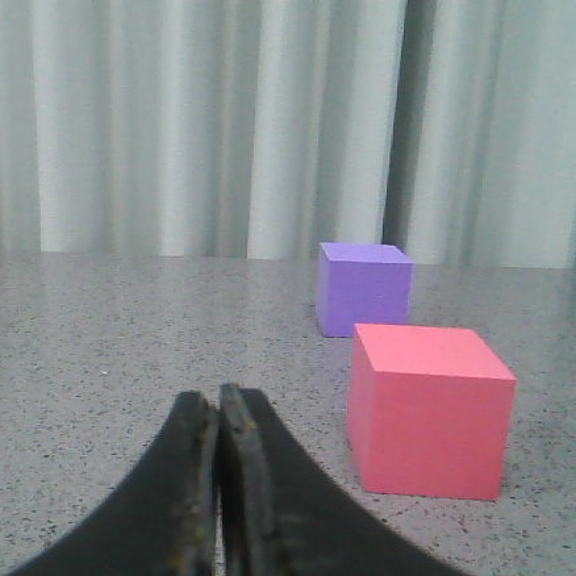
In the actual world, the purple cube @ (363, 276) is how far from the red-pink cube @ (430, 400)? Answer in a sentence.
The direct distance between the purple cube @ (363, 276) and the red-pink cube @ (430, 400) works out to 0.198 m.
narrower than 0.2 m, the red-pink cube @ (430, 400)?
Yes
